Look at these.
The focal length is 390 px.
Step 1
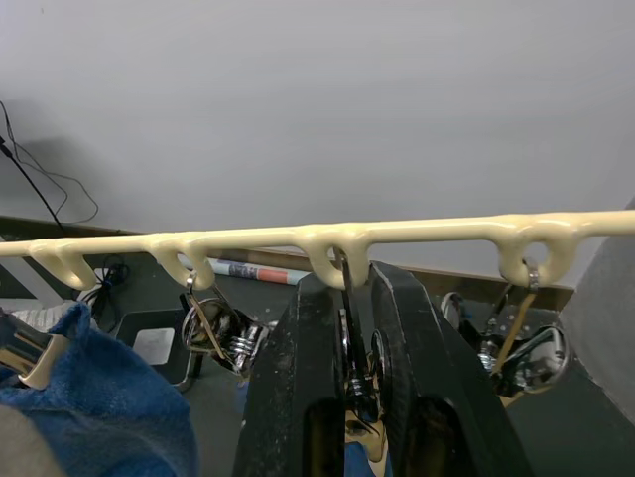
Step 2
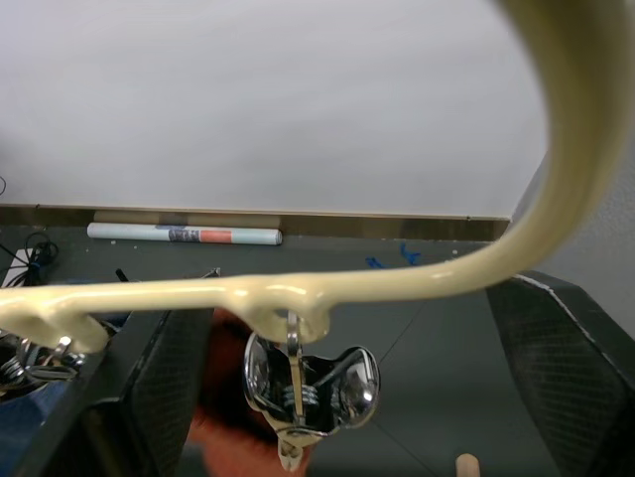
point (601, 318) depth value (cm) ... 7
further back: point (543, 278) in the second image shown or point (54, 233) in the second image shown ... point (54, 233) in the second image shown
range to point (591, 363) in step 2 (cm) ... 7
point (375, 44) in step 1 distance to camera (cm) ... 65
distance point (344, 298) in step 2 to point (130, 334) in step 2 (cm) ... 4
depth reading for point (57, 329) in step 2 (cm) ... 7
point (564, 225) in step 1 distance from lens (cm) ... 8
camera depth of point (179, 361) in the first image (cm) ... 88
